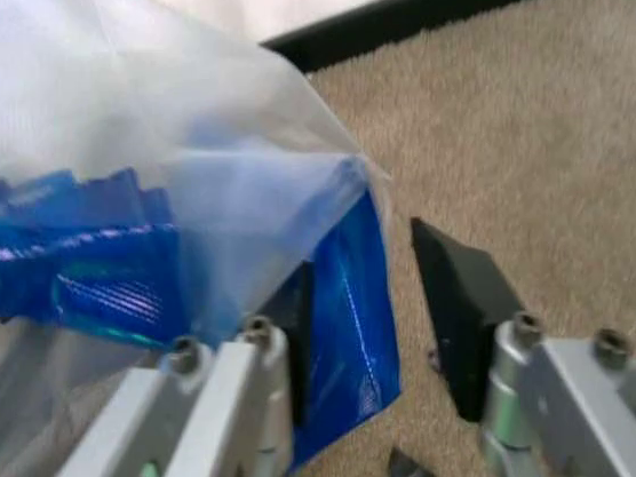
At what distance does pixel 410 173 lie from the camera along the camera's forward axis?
1.318 ft

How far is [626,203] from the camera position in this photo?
1.088 ft

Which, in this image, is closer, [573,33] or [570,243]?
[570,243]

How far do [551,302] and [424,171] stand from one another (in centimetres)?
15.4

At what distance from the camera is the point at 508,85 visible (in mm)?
414

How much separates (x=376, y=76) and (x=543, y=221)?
233 mm

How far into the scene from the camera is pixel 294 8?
17.51 inches

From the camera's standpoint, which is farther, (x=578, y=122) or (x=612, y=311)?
(x=578, y=122)

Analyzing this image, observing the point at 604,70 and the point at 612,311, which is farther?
the point at 604,70

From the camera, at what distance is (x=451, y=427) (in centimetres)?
29.5

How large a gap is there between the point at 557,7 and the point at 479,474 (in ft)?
1.360

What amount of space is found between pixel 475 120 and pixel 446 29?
11.6cm

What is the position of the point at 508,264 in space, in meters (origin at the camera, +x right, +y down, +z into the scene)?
(0.175, 0.018, 0.337)

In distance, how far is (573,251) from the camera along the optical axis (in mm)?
326

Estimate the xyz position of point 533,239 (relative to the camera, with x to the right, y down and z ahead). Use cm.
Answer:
(20.1, 0.1, 34.0)

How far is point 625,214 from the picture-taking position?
1.075 ft

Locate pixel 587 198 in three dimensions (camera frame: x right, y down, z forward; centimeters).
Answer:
(25.4, -2.8, 34.2)

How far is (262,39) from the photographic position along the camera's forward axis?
46.7cm

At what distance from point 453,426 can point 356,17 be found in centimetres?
35.9

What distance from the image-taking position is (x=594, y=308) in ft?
0.995

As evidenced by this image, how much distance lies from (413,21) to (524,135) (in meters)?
0.173
